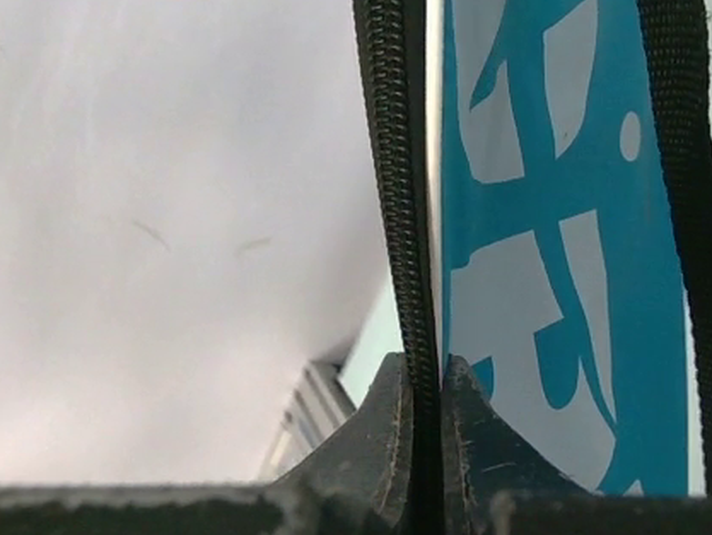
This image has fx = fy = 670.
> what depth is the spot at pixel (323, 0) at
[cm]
58.5 centimeters
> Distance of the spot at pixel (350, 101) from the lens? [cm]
63.6 centimeters
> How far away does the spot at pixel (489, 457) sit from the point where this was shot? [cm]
8.4 centimeters
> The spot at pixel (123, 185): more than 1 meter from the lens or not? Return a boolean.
False
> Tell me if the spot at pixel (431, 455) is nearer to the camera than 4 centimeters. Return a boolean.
False
